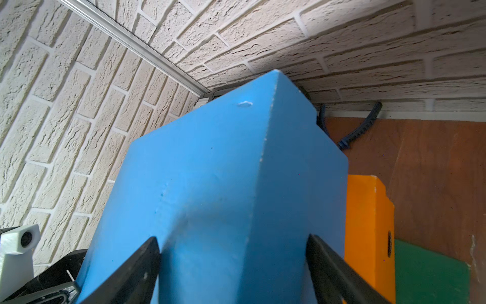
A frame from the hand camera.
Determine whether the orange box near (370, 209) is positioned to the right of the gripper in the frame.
Yes.
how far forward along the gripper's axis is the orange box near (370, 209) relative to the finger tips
3.5 centimetres.
